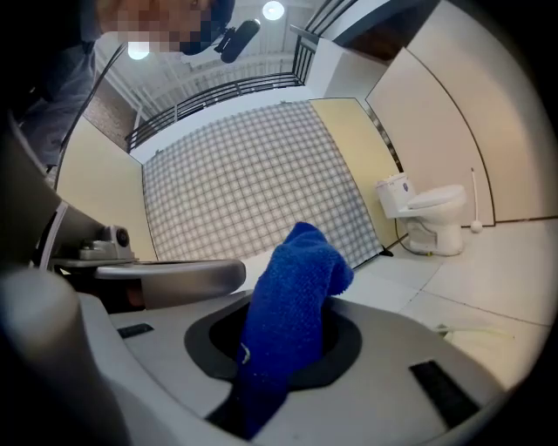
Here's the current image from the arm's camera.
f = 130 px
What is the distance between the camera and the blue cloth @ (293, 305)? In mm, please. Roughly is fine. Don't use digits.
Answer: Sixty-five millimetres
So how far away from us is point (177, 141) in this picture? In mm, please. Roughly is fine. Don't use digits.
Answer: Nine hundred sixty-six millimetres
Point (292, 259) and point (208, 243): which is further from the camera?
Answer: Point (208, 243)
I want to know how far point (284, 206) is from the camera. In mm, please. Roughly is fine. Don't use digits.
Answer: Nine hundred sixty-eight millimetres
